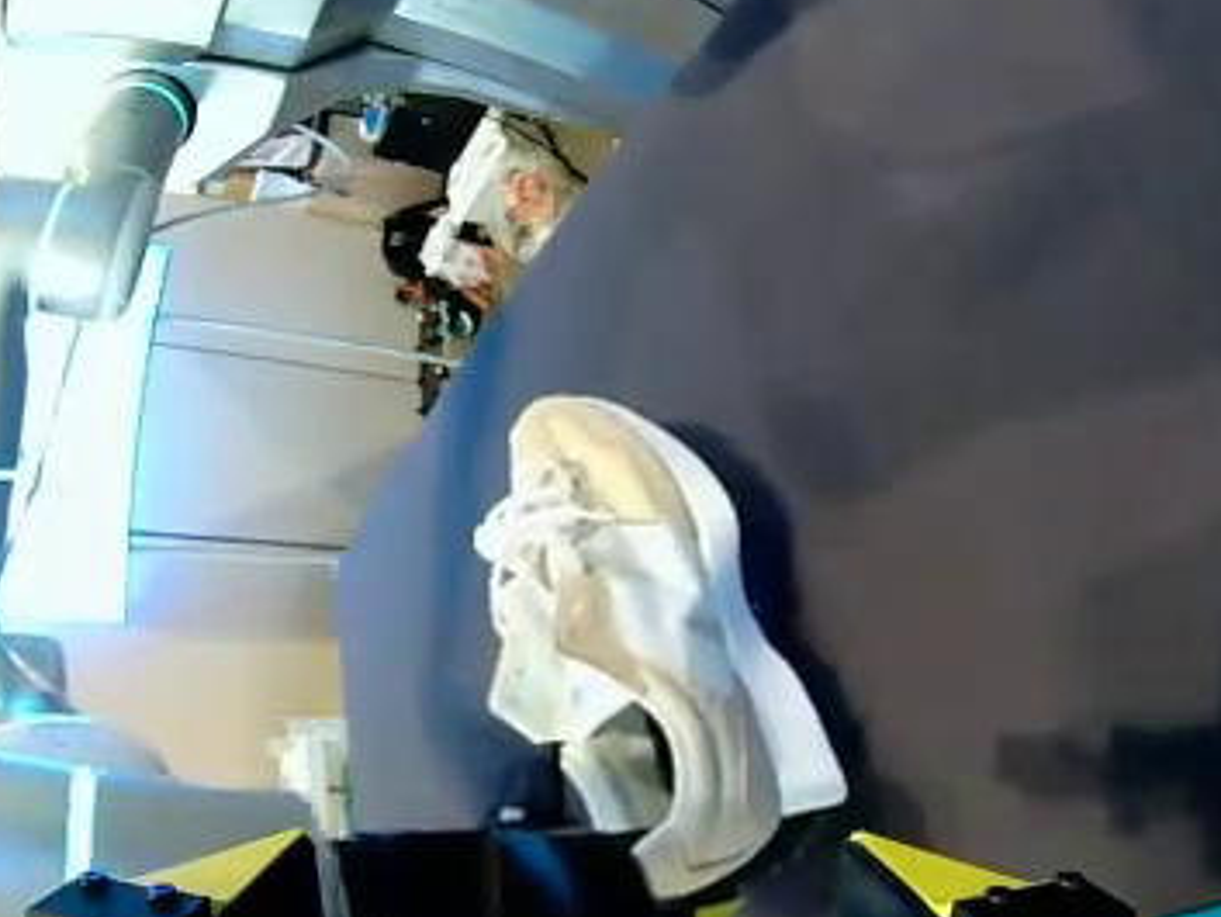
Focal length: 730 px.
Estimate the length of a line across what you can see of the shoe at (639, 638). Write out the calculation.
Physical size ≈ 13.9 cm
Edge pixels: (490, 701), (745, 594)
Size in pixels = √((745 - 490)² + (701 - 594)²) = 277 px
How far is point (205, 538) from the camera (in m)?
2.165
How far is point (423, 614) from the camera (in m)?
0.861
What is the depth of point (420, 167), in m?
2.673
